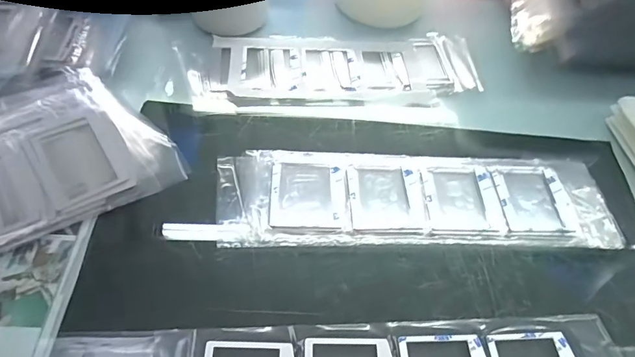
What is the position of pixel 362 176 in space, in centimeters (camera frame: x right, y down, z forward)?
(4.0, -0.2, 36.8)

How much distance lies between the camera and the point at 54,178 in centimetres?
32.9

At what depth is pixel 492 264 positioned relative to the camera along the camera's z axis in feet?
1.088

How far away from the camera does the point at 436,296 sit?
0.316 m

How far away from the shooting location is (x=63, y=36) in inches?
15.81

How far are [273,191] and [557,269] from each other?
9.38 inches

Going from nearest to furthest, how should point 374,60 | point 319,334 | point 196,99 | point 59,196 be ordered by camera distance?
point 319,334 → point 59,196 → point 196,99 → point 374,60

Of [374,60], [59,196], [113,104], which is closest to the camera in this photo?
[59,196]

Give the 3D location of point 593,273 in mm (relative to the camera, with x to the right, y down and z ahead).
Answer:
(221, 76, 333)

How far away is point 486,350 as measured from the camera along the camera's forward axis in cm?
29.2

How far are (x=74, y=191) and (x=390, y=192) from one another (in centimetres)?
25.7

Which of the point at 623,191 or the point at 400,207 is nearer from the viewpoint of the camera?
the point at 400,207

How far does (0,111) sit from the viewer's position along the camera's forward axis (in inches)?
13.55

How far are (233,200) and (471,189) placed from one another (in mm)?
207

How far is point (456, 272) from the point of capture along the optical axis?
12.91 inches

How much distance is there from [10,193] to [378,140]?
30.8 cm

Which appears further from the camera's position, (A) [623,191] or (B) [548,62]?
(B) [548,62]

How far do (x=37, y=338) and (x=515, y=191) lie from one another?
387mm

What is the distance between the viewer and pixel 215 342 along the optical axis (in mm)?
284

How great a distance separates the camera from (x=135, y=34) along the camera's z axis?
449 millimetres

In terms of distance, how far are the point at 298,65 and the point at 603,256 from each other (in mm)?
330

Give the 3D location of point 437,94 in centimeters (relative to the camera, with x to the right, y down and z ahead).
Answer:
(12.7, -8.9, 44.0)

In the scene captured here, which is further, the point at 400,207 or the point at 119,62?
the point at 119,62
